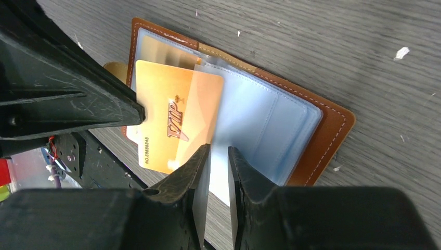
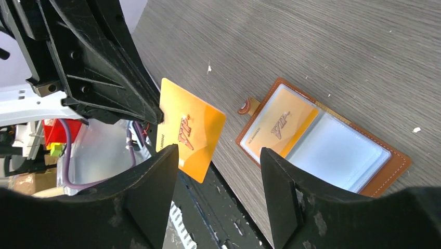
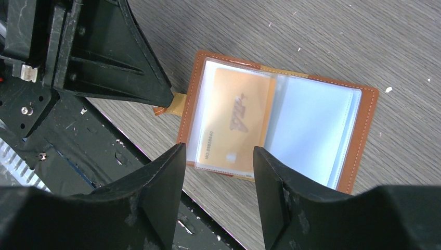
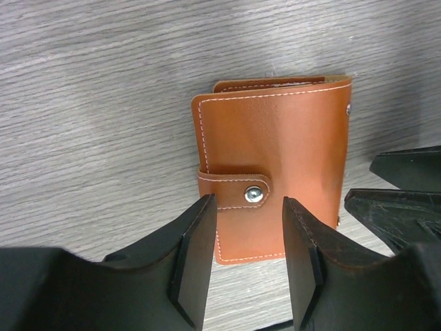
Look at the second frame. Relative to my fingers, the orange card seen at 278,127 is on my right.
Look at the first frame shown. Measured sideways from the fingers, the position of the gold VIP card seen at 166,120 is 3.4cm to the left.
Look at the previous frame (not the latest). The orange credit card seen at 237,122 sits 5.7cm from the gripper's fingertips.
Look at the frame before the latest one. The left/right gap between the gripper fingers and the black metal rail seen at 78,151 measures 15.5cm to the left.
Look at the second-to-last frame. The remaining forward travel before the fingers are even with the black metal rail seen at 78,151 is 5.2cm.
